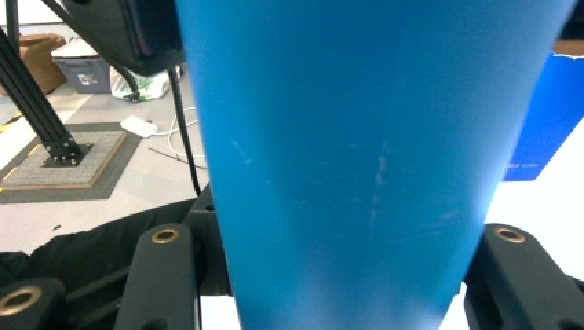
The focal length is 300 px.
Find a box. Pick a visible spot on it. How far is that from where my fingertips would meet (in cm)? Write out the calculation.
Where the fingertips would meet: at (315, 182), depth ~ 11.2 cm
Box: at (84, 66), depth ~ 201.8 cm
Ahead = object depth - fingertip depth = 201.8 - 11.2 = 190.6 cm
Right of the fingertips ~ -141.4 cm
Down from the fingertips ~ -67.3 cm
Straight-line distance = sqrt(ahead**2 + right**2 + down**2) = sqrt(190.6**2 + (-141.4)**2 + (-67.3)**2) = 246.7 cm
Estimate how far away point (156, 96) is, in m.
2.009
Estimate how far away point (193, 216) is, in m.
0.081
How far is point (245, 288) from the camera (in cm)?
6.6
